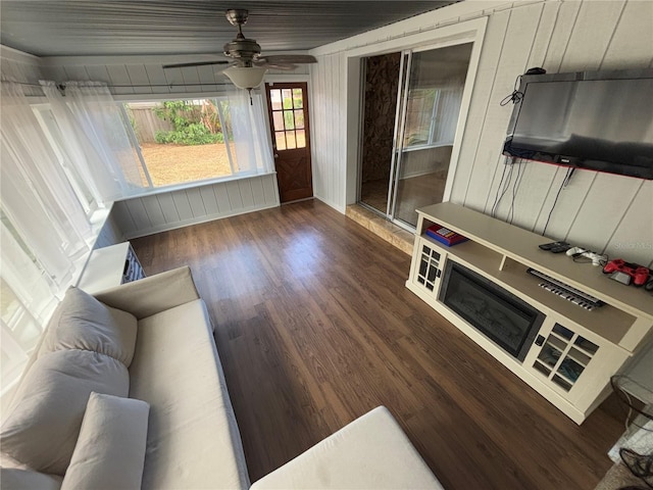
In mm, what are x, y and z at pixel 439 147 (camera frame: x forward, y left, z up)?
(2799, -1217, 1052)

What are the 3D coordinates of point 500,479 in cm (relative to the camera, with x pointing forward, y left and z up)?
(133, -90, -121)

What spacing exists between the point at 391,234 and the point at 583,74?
7.11 feet

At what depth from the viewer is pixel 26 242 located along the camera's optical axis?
5.73ft

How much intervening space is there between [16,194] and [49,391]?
4.69 feet

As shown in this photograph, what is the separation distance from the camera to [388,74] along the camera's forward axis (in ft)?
15.1

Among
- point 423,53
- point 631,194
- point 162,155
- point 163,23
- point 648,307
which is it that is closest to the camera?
point 648,307

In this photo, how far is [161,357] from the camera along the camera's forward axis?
1.57 meters

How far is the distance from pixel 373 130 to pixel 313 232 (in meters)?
2.60

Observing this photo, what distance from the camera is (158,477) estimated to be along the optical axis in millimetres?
1065

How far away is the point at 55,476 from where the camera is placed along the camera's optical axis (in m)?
0.96

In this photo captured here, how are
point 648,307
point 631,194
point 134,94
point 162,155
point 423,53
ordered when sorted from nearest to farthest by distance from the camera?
point 648,307
point 631,194
point 423,53
point 134,94
point 162,155

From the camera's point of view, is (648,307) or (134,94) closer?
(648,307)

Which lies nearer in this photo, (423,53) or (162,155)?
(423,53)

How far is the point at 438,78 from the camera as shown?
8.54ft

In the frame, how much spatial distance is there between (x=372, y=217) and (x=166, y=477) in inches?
129

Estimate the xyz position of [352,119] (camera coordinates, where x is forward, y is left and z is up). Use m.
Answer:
(3.61, -0.36, 1.74)

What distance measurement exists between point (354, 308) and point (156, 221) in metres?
3.32

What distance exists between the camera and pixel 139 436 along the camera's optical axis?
112cm

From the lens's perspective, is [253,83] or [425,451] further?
[253,83]

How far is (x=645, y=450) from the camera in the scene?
1292 millimetres

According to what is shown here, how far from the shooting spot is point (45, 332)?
1.37m

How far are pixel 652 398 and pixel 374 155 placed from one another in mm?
4625
